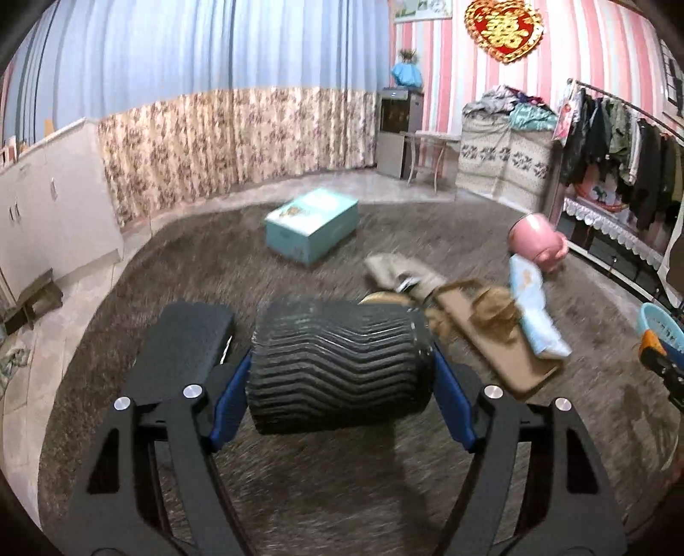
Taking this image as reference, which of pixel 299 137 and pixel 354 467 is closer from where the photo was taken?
pixel 354 467

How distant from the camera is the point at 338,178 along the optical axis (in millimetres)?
2597

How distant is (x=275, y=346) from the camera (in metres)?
0.090

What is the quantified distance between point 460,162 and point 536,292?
6.916ft

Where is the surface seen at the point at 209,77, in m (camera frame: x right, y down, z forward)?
(-1.066, -1.563, 1.489)

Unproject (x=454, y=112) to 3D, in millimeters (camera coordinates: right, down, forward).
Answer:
(1156, -1649, 2194)

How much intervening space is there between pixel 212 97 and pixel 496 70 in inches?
100.59

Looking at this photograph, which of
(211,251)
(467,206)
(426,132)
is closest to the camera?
(211,251)

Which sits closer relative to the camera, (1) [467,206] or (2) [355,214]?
(2) [355,214]

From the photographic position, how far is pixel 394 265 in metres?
0.270

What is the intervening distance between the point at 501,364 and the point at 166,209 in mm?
2410

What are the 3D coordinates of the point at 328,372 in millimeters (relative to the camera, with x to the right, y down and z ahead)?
(-5, 34, 85)

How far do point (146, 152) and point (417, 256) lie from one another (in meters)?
2.209

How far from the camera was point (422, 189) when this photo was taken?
2431mm

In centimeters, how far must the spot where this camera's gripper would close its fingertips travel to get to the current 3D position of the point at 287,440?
8.6

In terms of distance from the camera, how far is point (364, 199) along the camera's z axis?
2.091 meters

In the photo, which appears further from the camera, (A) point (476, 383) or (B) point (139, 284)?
(B) point (139, 284)

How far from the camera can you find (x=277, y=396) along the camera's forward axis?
0.269 ft

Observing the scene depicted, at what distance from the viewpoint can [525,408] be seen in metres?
0.063

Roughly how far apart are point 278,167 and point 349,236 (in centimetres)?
234.7

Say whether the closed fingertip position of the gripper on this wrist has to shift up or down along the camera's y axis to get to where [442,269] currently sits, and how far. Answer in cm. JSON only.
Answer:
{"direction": "up", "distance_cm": 3.8}

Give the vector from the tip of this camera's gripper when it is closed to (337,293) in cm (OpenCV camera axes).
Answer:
(-0.4, -1.3, 14.5)

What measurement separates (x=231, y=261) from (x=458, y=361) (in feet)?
0.916

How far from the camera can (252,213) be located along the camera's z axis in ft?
1.369

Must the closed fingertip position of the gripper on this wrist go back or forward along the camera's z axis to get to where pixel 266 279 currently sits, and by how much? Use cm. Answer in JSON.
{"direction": "forward", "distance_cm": 15.9}

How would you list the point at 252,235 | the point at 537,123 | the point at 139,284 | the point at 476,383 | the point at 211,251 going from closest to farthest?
the point at 476,383 → the point at 139,284 → the point at 211,251 → the point at 252,235 → the point at 537,123

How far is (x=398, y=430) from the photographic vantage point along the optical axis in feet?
0.504
